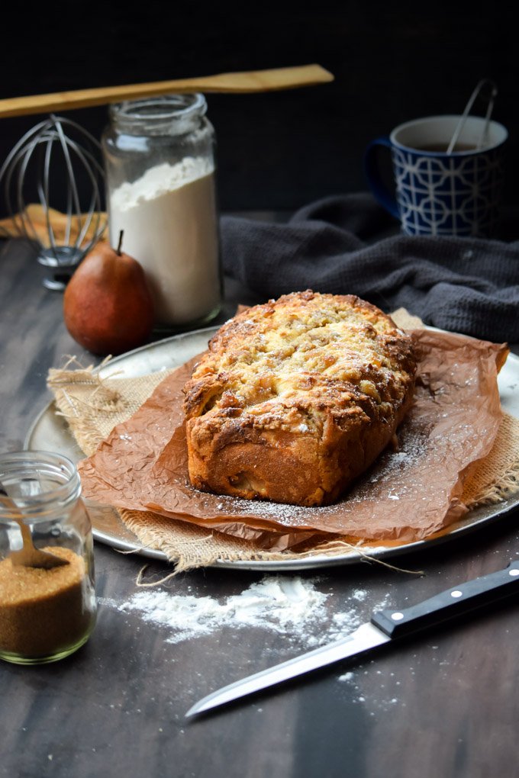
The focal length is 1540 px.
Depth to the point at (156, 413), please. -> around 106.5cm
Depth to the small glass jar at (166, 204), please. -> around 118.5cm
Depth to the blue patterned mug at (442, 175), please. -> around 130.0cm
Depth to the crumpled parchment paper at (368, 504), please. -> around 94.8cm
